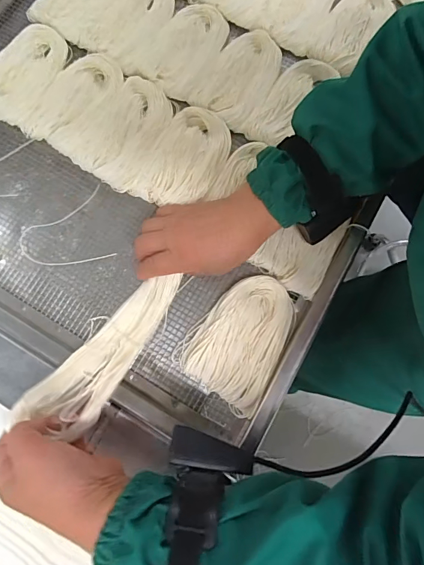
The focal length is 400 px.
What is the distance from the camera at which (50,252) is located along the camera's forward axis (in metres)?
0.474

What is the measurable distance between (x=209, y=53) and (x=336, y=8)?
0.188 metres

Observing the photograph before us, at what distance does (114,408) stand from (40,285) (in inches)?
6.48

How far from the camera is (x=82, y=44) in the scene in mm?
500

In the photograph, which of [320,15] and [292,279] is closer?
[292,279]

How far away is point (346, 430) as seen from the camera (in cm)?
105.3

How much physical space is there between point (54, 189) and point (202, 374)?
285 mm

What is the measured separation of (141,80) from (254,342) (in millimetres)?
357

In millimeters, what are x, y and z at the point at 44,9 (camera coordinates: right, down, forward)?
(-225, -370, 496)

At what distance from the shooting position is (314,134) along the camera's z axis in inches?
14.32

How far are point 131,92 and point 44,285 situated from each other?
263 millimetres

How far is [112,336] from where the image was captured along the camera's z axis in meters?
0.446

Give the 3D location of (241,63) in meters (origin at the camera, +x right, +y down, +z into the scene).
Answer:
(0.038, -0.294, 0.493)

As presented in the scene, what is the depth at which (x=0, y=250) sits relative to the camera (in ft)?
1.551

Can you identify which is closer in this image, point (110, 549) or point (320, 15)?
point (110, 549)

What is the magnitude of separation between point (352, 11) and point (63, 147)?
423 millimetres

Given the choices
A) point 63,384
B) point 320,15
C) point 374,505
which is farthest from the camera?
point 320,15

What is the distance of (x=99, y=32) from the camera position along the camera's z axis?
1.624 ft

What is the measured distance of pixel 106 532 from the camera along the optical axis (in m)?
0.302

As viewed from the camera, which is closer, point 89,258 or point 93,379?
point 93,379

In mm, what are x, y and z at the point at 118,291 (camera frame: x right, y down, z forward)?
(-109, 3, 470)

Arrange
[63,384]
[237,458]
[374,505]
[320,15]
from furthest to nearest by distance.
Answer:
[320,15] > [63,384] > [237,458] > [374,505]

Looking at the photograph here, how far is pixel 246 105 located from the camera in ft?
1.583
